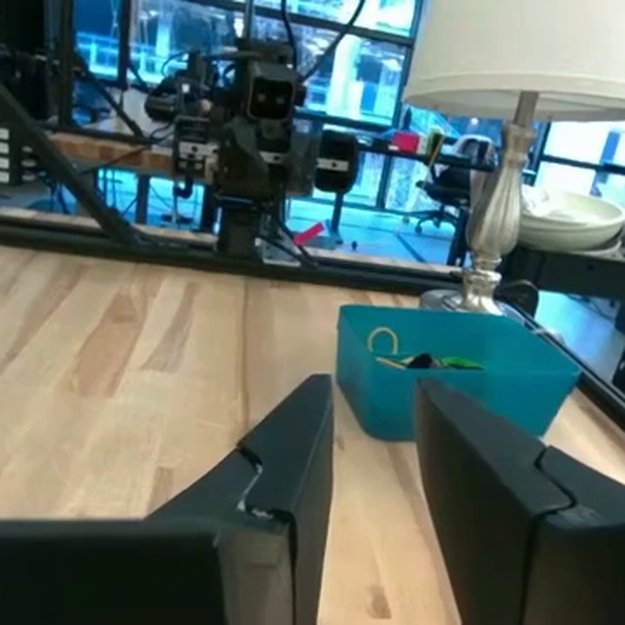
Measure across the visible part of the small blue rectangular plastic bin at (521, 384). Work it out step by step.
Physical size ≈ 19.4 cm
Edge pixels: (336, 371), (576, 382)
Apparent size = √((576 − 336)² + (382 − 371)²) = 240 px
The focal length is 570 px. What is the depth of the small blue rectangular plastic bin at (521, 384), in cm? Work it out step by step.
Distance = focal length × physical size ÷ apparent size = 570 × 19.4 ÷ 240 = 46.1 cm
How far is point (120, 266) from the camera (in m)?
0.703
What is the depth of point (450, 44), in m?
0.518
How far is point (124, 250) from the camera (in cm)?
72.2
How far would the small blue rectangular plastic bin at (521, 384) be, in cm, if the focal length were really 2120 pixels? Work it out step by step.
Distance = focal length × physical size ÷ apparent size = 2120 × 19.4 ÷ 240 = 171.4 cm
